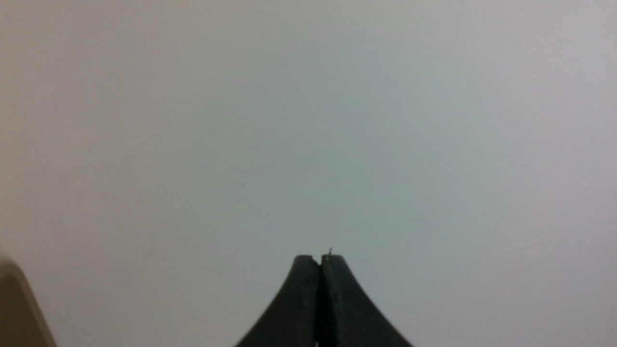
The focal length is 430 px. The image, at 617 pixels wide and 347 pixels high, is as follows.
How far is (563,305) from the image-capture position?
0.623 m

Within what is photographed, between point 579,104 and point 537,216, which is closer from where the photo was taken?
point 579,104

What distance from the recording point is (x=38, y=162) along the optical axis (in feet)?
1.561

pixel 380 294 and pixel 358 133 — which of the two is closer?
pixel 358 133

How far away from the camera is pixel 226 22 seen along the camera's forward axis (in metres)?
0.441

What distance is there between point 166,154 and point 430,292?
1.269 ft

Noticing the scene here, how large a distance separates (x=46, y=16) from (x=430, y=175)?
0.443 meters

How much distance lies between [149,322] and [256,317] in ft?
0.445

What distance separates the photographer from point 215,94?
18.44 inches

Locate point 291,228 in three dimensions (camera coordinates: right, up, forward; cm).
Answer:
(-2.3, -6.1, 53.5)

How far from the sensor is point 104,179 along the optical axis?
0.491m

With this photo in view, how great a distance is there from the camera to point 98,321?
55.3 cm

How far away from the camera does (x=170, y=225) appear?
51.9 cm

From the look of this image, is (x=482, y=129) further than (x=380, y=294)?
No

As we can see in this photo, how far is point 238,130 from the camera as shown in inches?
19.12

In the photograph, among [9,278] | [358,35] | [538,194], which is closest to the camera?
[358,35]

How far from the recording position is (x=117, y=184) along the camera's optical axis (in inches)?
19.51

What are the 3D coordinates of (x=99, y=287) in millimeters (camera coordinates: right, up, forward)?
(-259, -133, 537)

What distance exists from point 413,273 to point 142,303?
35.1 cm

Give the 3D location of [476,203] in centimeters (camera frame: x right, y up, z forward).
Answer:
(20.9, -3.1, 55.0)

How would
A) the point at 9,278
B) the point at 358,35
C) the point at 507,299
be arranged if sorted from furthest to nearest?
the point at 507,299
the point at 9,278
the point at 358,35

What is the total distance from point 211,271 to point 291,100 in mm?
236

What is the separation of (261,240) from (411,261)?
20.0 centimetres
